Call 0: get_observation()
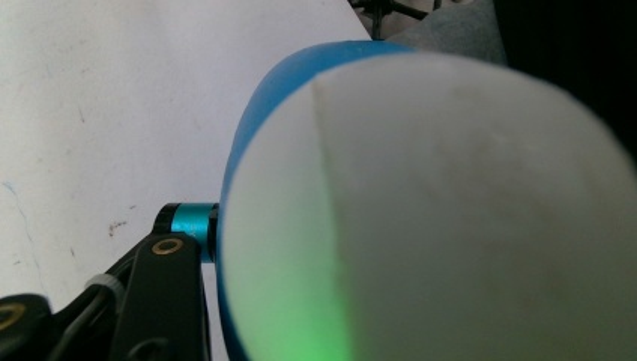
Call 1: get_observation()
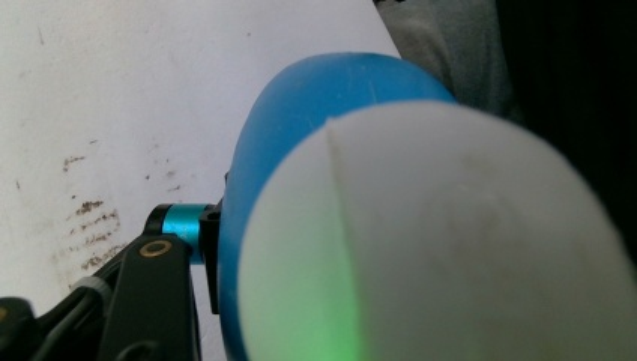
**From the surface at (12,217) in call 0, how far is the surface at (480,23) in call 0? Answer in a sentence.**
They're about 44.9 centimeters apart.

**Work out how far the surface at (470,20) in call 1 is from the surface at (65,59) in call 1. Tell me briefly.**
Roughly 35.3 centimeters.

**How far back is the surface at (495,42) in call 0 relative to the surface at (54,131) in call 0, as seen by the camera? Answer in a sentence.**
The surface at (495,42) in call 0 sits 7.6 centimeters further back.

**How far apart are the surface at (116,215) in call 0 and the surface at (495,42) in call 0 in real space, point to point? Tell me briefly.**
Somewhere around 37.8 centimeters.

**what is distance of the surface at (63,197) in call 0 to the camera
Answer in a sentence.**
I'd estimate 24.1 centimeters.

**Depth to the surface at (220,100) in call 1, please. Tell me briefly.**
Looks like 22.8 centimeters.

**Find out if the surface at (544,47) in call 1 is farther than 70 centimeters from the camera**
No

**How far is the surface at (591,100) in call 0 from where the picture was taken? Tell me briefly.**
Somewhere near 26.8 centimeters.

